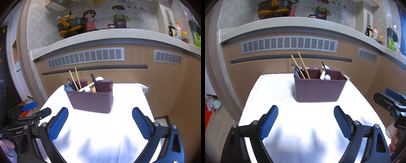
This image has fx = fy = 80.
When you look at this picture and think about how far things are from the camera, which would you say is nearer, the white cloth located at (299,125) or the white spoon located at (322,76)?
white cloth

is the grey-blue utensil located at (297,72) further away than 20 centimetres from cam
yes

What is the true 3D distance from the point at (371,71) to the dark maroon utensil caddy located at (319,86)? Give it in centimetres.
68.6

